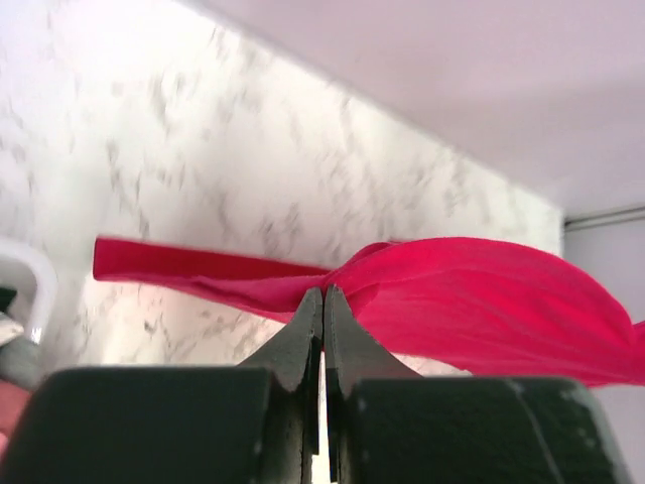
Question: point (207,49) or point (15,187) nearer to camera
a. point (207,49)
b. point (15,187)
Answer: b. point (15,187)

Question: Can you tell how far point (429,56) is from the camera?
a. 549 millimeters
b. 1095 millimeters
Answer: a. 549 millimeters

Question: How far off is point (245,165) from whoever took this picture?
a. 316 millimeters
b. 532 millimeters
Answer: b. 532 millimeters

